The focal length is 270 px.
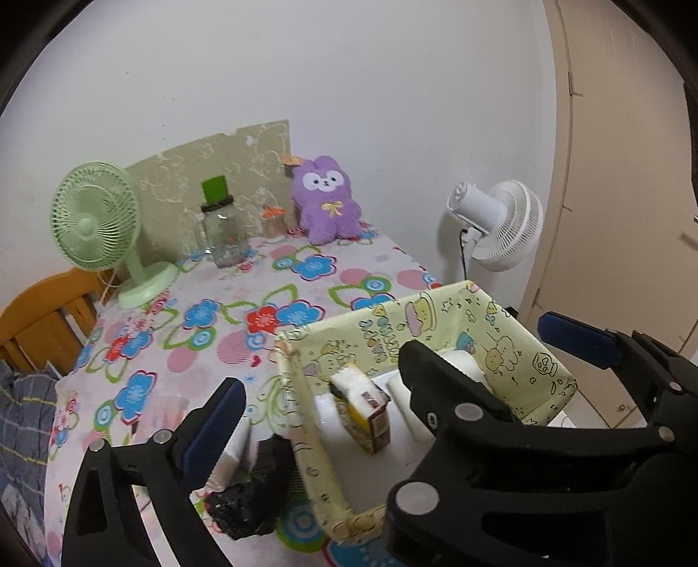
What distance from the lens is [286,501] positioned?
17.8 cm

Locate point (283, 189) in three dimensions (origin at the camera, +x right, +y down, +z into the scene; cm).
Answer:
(-16.9, -28.6, 60.5)

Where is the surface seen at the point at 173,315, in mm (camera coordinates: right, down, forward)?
(-314, 19, 399)

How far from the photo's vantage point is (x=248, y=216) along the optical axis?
1.998ft

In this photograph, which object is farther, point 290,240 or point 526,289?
point 526,289

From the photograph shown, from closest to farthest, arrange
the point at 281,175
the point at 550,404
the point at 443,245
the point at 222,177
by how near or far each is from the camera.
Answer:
1. the point at 550,404
2. the point at 222,177
3. the point at 281,175
4. the point at 443,245

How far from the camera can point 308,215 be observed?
0.546 meters

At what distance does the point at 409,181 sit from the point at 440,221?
0.188 m

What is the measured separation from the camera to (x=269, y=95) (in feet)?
1.494

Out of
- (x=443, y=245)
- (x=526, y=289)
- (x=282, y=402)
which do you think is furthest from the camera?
(x=526, y=289)

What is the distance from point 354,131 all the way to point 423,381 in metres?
0.675

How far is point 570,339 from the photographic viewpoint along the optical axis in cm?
11.0

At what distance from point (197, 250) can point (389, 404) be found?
610 millimetres

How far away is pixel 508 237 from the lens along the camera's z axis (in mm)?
608

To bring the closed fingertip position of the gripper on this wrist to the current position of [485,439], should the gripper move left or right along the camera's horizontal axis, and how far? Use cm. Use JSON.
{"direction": "right", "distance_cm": 3.0}

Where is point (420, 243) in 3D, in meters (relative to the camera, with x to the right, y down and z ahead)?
(0.224, -0.199, 0.840)

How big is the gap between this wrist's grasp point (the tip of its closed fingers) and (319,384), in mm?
124

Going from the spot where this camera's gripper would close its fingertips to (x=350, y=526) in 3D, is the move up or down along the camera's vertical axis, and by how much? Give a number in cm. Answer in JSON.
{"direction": "down", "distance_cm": 7.0}

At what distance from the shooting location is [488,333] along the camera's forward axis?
0.742 feet

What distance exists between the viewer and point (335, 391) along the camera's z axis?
0.632ft

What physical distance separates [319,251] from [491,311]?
0.387m

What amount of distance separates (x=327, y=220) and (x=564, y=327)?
0.493m

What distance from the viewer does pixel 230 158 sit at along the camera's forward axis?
51.4 cm

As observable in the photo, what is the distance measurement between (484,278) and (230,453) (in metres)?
1.134

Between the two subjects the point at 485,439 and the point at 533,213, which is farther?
the point at 533,213

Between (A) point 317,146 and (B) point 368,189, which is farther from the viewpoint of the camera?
(B) point 368,189

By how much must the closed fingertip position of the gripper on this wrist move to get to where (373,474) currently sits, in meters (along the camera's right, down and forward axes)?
(0.018, 0.107, 0.062)
